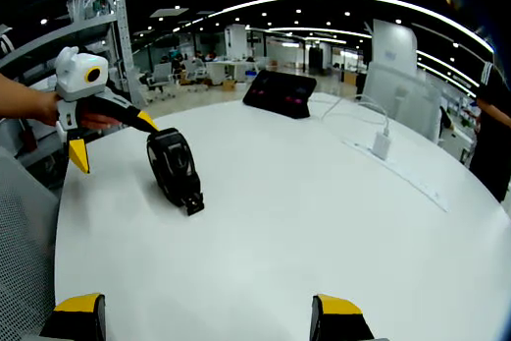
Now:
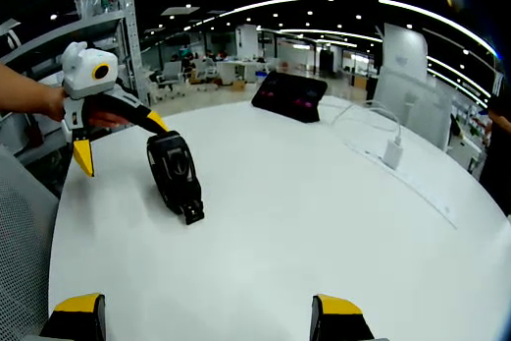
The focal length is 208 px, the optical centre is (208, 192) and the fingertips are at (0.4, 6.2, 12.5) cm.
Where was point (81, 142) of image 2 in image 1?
[77, 142]
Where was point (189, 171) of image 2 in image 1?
[189, 165]
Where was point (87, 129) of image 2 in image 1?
[82, 129]
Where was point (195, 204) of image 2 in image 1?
[196, 196]
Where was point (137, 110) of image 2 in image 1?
[128, 111]
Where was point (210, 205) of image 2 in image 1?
[209, 198]
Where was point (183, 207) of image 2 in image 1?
[184, 199]
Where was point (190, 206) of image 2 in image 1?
[191, 198]
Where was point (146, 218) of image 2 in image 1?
[147, 211]
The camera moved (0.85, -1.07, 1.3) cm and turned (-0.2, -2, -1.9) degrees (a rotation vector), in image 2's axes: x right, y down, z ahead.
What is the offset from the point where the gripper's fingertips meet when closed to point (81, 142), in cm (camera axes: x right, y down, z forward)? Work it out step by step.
Same point in image 1: (77, 142)
Lens distortion: too large to triangulate
Depth ≈ 22.3 cm
Right of the camera ≈ -16.0 cm
Down from the camera ≈ -6.3 cm
From the fingertips = (right, down, depth) − fingertips = (-16.0, -6.3, 22.3) − (0.4, 6.2, 12.5) = (-16.4, -12.5, 9.8) cm
Between the fingers? no
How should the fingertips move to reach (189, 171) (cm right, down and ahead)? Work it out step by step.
Same point in image 1: (189, 165)
Lens distortion: small
Without the rotation = (189, 165) rotated by (0.2, 2, 1.9) degrees = (197, 164)
Shift in x = 197 − 189 = 8 px, too small to triangulate
Depth ≈ 24.3 cm
Right of the camera = (x − centre x) × depth / focal length = (189 − 208) × 24.3 / 208 = -2.2 cm
Down from the camera = (y − centre y) × depth / focal length = (171 − 192) × 24.3 / 208 = -2.5 cm
From the fingertips = (right, down, depth) − fingertips = (-2.2, -2.5, 24.3) − (0.4, 6.2, 12.5) = (-2.6, -8.7, 11.8) cm
Between the fingers? no
